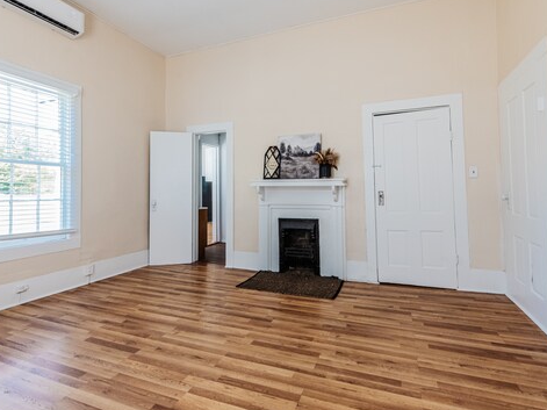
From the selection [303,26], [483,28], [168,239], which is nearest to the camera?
[483,28]

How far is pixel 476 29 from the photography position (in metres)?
3.07

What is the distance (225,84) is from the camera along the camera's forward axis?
4424 millimetres

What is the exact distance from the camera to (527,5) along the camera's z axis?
2249 mm

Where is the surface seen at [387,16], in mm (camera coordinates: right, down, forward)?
(1441, -2378, 3440)

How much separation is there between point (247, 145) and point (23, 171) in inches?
103

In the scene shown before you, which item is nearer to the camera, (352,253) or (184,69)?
(352,253)

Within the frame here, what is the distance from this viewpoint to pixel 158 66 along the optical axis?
15.6 feet

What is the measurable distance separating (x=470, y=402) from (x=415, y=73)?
10.7 ft

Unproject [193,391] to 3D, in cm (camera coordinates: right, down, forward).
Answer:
(-45, 104, 170)

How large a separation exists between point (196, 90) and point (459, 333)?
4.62 m

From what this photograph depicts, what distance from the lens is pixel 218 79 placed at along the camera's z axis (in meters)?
4.47

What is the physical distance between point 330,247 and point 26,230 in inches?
135

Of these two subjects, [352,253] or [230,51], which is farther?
[230,51]

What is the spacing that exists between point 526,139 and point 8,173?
16.1 ft

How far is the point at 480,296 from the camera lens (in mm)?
3024

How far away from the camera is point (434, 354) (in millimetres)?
1995

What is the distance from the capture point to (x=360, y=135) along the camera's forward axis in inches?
143

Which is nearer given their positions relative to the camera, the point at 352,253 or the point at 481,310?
the point at 481,310

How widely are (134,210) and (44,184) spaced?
48.9 inches

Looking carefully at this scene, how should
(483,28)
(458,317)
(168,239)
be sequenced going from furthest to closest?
(168,239)
(483,28)
(458,317)

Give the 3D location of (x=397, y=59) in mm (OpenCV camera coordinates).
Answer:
(1546, -1807, 3411)

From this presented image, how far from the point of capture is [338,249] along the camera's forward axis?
148 inches
